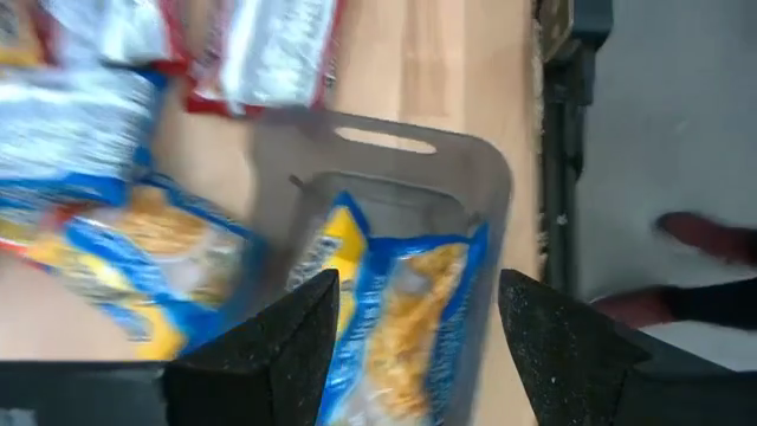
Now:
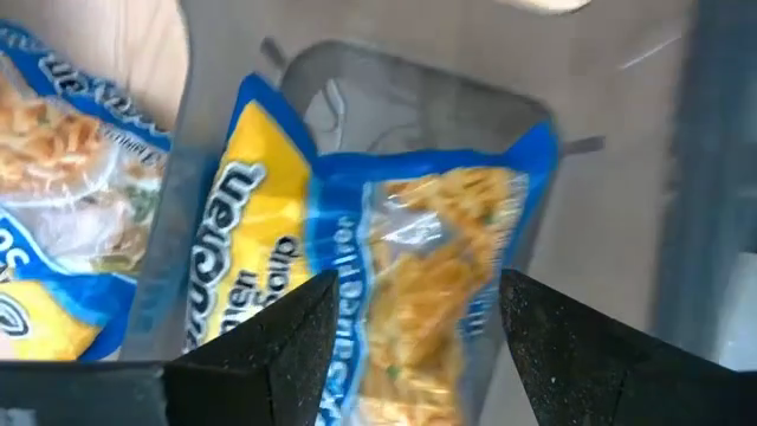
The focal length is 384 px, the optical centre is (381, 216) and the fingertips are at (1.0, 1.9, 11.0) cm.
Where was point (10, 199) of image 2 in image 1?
[156, 257]
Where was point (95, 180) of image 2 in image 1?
[197, 248]
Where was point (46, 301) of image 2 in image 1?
[162, 318]
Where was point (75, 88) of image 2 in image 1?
[190, 203]
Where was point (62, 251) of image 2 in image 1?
[176, 287]
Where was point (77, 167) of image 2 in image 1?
[189, 241]
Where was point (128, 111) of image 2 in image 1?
[216, 213]
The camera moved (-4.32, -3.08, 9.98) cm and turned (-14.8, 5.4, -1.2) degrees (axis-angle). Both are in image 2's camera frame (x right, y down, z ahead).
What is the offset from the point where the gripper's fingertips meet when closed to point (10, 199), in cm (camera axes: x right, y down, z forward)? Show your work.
Same point in image 1: (156, 257)
Lens distortion: small
Without the rotation = (156, 257) rotated by (14.8, -5.4, 1.2) degrees = (102, 151)
Disparity in x = 102 - 10 = 92 px
Pixels from centre = 102 - 381 = -279 px
Depth = (focal length * move right - pixels from centre * move ahead) / disparity = (384 * (-4.32) - (-279) * 9.98) / 92 = (-1658.88 - (-2784.42)) / 92 = 1125.54 / 92 = 12.2 cm
Right of the camera: about -12.0 cm
Down from the camera: about -0.6 cm
From the fingertips = (right, down, depth) - fingertips = (-12.0, -0.6, 12.2) - (1.0, 1.9, 11.0) = (-13.0, -2.5, 1.2) cm
Between the fingers? no
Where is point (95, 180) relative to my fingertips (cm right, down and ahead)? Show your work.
Same point in image 1: (197, 248)
Lens distortion: small
Without the rotation = (197, 248) rotated by (14.8, -5.4, 1.2) degrees = (148, 142)
Disparity in x = 148 - 95 = 53 px
Pixels from centre = 148 - 381 = -233 px
Depth = (focal length * move right - pixels from centre * move ahead) / disparity = (384 * (-4.32) - (-233) * 9.98) / 53 = (-1658.88 - (-2325.34)) / 53 = 666.46 / 53 = 12.6 cm
Right of the camera = (x - centre x) * depth / focal length = (95 - 381) * 12.6 / 384 = -9.4 cm
Down from the camera = (y - centre y) * depth / focal length = (180 - 216) * 12.6 / 384 = -1.2 cm
From the fingertips = (right, down, depth) - fingertips = (-9.4, -1.2, 12.6) - (1.0, 1.9, 11.0) = (-10.4, -3.1, 1.6) cm
Between the fingers? no
